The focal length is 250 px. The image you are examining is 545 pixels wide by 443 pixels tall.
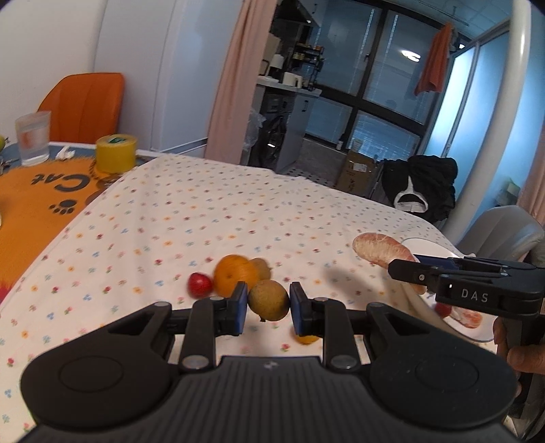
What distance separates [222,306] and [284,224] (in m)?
0.262

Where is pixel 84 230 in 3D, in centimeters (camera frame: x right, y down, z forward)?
(-21.5, 0.2, 23.7)

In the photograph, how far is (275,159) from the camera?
2.085 metres

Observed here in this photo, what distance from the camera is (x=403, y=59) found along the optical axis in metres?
1.979

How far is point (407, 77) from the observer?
2.053 m

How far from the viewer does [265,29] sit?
96.1 centimetres

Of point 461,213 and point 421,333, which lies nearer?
point 421,333

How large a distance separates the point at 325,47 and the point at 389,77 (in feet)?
2.589

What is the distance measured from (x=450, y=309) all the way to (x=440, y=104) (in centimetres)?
257.9

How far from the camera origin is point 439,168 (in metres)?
1.078

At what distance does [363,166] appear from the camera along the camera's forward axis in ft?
7.678

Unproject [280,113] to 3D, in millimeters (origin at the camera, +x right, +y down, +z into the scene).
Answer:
(74, -853, 1757)

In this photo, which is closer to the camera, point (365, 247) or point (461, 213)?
point (365, 247)

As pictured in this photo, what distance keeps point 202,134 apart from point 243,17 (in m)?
0.608

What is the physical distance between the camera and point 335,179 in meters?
2.711

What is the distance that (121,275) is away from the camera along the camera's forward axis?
0.660 ft

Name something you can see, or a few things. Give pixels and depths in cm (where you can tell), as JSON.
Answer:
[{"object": "small brown round fruit", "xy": [268, 300], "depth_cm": 13.5}, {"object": "plate", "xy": [429, 246], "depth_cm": 35.9}, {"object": "orange cat mat", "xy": [37, 191]}, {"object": "red fruit", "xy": [199, 284], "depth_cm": 21.2}, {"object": "pomelo segment", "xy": [381, 250], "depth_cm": 22.9}, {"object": "yellow tape roll", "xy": [116, 153], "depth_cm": 35.9}]

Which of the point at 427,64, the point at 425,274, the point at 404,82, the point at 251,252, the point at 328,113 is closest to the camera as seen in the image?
the point at 425,274
